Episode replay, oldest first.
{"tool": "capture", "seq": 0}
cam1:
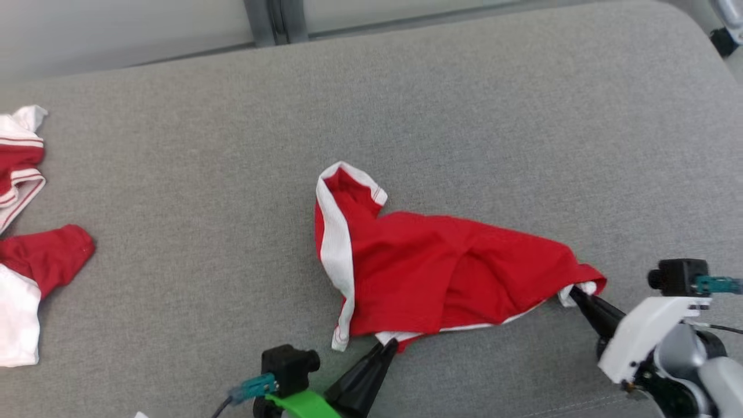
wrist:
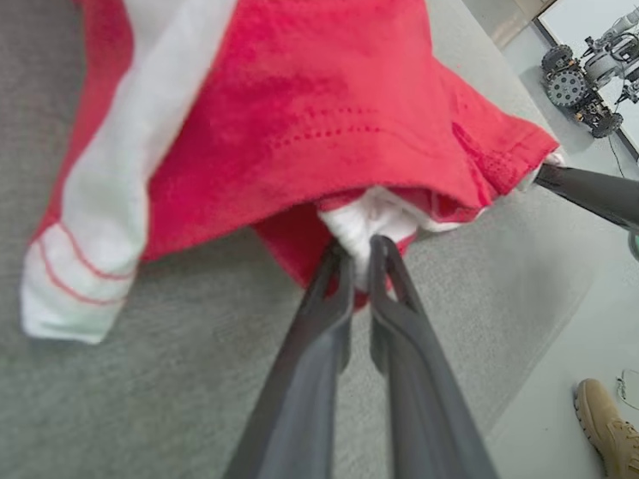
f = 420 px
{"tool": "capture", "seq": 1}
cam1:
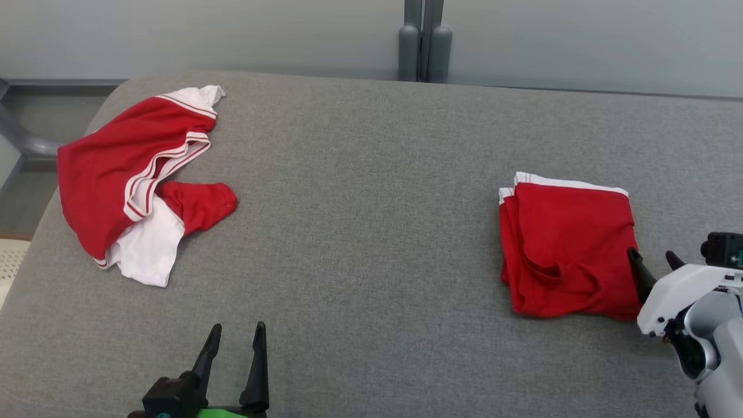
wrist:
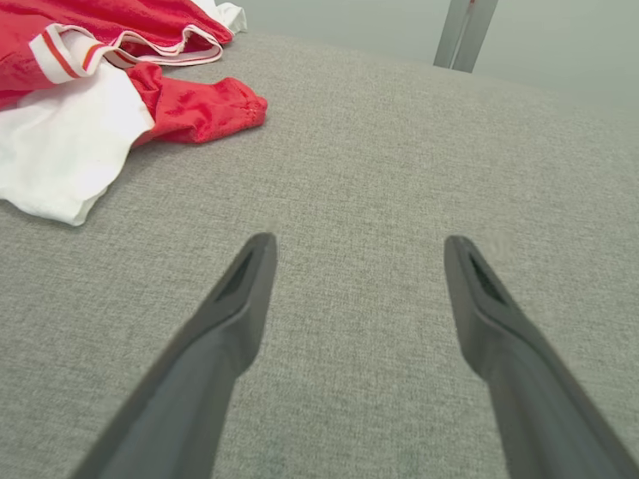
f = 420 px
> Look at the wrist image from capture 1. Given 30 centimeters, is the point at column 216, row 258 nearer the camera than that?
Yes.
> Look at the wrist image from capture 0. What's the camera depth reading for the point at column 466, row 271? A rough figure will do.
21 centimeters.
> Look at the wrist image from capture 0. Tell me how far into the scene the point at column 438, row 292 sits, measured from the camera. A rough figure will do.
19 centimeters.
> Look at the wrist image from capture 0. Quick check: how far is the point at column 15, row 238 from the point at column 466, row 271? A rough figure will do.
18 centimeters.
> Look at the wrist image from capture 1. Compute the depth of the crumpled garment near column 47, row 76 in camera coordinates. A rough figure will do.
23 centimeters.
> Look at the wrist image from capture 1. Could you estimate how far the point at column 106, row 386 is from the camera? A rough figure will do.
16 centimeters.
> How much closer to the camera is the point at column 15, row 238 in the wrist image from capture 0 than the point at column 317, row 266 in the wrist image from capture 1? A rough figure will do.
11 centimeters.
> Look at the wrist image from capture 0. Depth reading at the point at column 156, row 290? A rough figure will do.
11 centimeters.
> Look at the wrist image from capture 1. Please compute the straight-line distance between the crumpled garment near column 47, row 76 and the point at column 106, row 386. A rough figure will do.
17 centimeters.
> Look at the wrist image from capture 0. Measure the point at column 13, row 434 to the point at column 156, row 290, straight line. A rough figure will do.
4 centimeters.
